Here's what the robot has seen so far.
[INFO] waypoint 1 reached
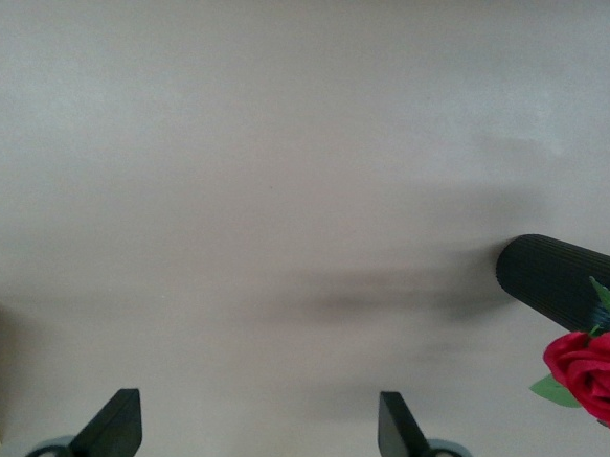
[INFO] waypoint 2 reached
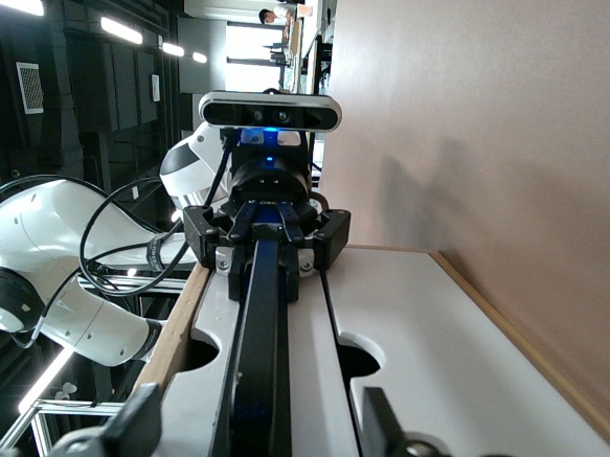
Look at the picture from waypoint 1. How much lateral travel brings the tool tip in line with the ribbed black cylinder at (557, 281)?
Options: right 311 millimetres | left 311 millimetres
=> right 311 millimetres
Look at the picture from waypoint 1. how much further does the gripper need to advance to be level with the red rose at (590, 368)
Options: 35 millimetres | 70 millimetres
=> 70 millimetres
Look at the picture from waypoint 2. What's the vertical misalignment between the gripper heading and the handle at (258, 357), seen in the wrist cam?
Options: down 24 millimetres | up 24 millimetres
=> up 24 millimetres
